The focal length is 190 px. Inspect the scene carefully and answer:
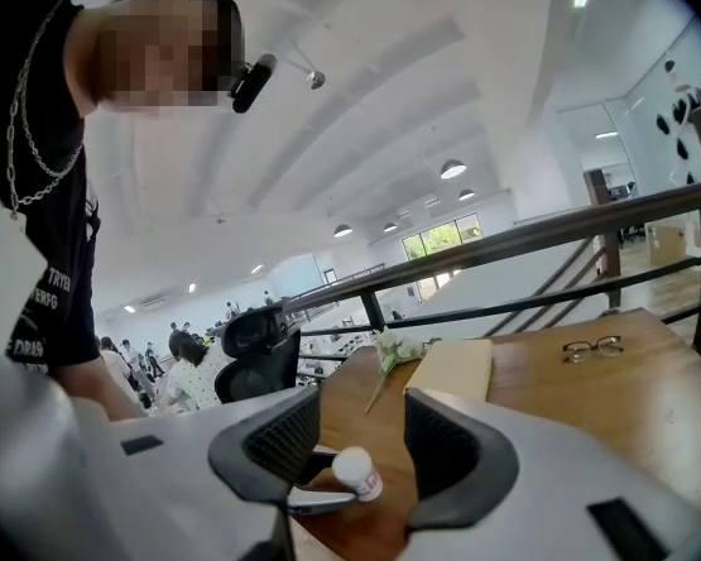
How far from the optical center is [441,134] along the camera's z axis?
139.99 inches

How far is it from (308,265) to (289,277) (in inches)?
26.65

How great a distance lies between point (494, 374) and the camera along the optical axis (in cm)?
33.5

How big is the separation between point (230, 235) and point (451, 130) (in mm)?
5869

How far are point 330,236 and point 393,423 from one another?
5615 mm

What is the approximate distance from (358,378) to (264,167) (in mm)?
4285

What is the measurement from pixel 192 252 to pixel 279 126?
341.6 cm

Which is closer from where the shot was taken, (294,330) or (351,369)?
(351,369)

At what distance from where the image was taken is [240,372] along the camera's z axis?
55.5 cm

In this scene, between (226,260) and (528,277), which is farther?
(226,260)

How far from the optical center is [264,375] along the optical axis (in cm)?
65.1

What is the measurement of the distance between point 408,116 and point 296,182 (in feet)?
9.391

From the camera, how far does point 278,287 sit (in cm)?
562.5

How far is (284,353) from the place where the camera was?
0.748 metres

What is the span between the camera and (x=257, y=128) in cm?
239.3

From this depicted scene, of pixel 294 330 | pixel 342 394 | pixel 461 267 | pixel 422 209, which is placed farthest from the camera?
pixel 422 209

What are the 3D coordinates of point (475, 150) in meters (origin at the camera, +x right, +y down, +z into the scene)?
(3.190, -3.439, 3.895)

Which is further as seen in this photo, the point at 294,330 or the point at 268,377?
the point at 294,330

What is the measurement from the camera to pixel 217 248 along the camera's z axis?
4251 mm

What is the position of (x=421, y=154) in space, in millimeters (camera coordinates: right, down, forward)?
(1756, -3236, 4226)

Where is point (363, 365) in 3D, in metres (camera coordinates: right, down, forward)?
(0.042, 0.295, 0.622)

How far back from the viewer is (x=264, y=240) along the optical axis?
486.7 centimetres

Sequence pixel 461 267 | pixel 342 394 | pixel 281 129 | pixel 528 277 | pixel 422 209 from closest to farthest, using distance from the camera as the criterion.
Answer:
pixel 342 394 < pixel 461 267 < pixel 528 277 < pixel 281 129 < pixel 422 209
